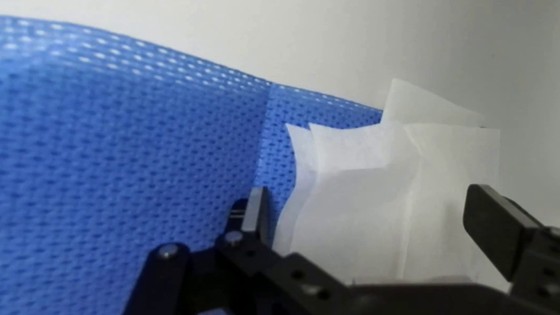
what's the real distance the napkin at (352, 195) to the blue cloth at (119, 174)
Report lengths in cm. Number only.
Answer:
11.0
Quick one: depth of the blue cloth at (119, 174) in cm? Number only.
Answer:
12.9
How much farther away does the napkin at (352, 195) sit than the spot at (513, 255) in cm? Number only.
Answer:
6.2
